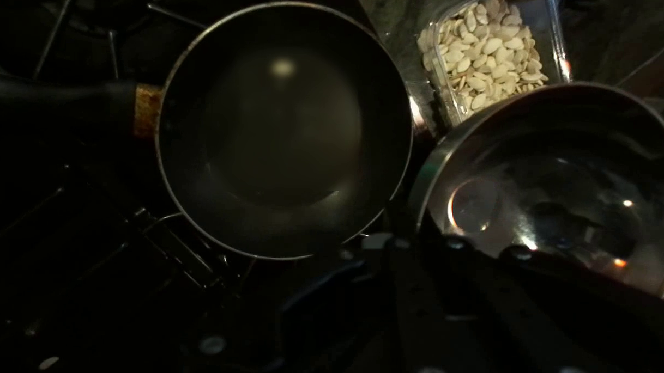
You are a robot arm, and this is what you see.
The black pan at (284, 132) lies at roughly 346mm from the camera.
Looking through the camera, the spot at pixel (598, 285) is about 106mm away.
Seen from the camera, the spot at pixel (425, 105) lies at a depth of 445mm.
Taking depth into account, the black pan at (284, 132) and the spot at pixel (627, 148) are 245mm apart.
